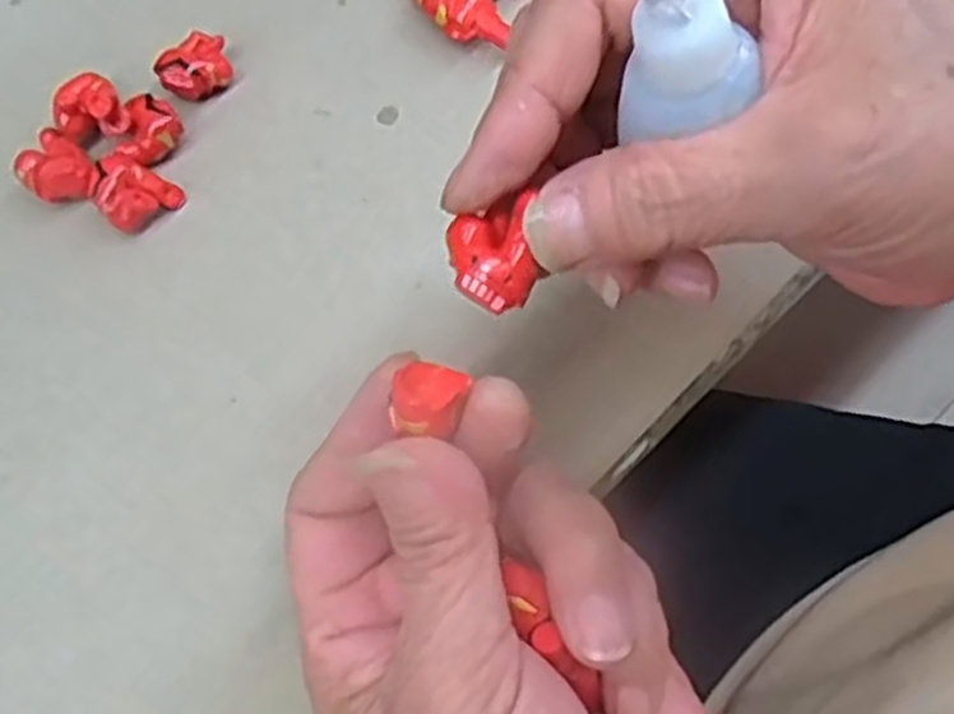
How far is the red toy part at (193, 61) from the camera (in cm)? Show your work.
Edges: (159, 81), (225, 40)
Real size ≈ 2.3 cm
Apparent size = √((225 - 159)² + (81 - 40)²) = 78 px
Focal length ≈ 970 px
Distance = focal length × real size / apparent size = 970 × 2.3 / 78 = 28.6 cm
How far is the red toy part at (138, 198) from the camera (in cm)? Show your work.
Edges: (98, 162), (178, 209)
Real size ≈ 2.6 cm
Apparent size = √((178 - 98)² + (209 - 162)²) = 93 px
Distance = focal length × real size / apparent size = 970 × 2.6 / 93 = 27.1 cm
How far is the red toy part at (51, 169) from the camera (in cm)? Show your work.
Edges: (38, 135), (93, 190)
Real size ≈ 2.2 cm
Apparent size = √((93 - 38)² + (190 - 135)²) = 78 px
Distance = focal length × real size / apparent size = 970 × 2.2 / 78 = 27.4 cm
